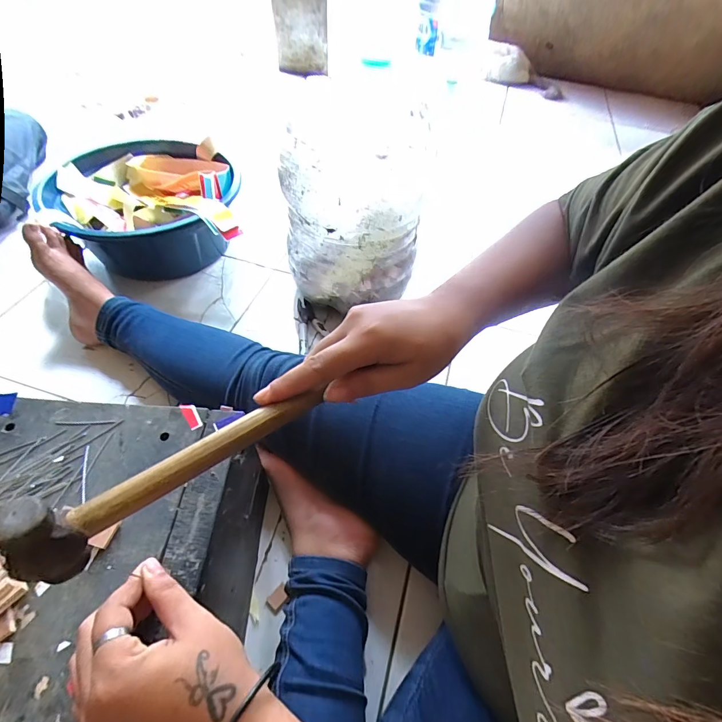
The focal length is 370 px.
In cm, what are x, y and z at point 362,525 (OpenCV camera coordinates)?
(0.2, 19.2, 43.6)

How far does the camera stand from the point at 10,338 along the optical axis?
64.8 cm

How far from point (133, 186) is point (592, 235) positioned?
3.054ft

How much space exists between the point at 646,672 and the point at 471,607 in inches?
7.10

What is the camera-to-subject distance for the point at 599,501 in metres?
0.16

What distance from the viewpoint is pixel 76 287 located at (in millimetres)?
597

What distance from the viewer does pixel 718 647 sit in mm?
117

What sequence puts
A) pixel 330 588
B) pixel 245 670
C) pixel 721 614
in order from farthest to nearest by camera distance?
pixel 330 588
pixel 245 670
pixel 721 614

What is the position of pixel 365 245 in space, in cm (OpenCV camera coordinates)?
(0.7, -18.0, 57.9)

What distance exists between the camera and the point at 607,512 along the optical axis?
0.520ft

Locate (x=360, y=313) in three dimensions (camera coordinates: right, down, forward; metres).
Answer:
(0.000, -0.030, 0.238)

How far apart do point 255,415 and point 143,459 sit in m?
0.18

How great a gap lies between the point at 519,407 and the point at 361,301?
0.47m

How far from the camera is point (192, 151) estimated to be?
82.0cm

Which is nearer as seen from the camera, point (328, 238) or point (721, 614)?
point (721, 614)

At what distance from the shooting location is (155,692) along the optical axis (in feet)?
0.63

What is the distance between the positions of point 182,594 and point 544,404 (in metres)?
0.25

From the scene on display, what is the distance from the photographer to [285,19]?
1.39 m

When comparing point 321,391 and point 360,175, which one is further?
point 360,175

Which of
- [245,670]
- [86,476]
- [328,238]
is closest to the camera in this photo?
[245,670]

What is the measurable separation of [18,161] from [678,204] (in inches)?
48.51

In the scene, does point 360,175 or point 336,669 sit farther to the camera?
point 360,175

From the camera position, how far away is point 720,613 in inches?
4.67
